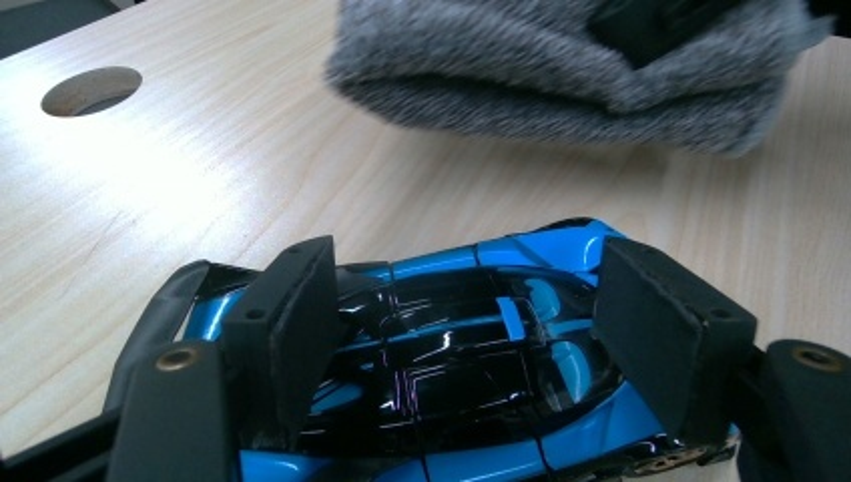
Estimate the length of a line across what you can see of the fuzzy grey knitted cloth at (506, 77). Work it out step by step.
True size ~ 14.5 cm
Edge pixels: (328, 77), (783, 77)
Size in the image = 783 - 328 = 455 px
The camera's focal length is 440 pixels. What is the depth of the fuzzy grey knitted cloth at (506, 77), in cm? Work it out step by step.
Depth = focal length * true size / size in the image = 440 * 14.5 / 455 = 14.0 cm
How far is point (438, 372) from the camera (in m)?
0.085
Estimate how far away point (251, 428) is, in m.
0.064
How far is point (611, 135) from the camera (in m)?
0.150
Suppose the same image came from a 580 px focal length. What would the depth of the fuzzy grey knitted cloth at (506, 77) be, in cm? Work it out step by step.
Depth = focal length * true size / size in the image = 580 * 14.5 / 455 = 18.5 cm
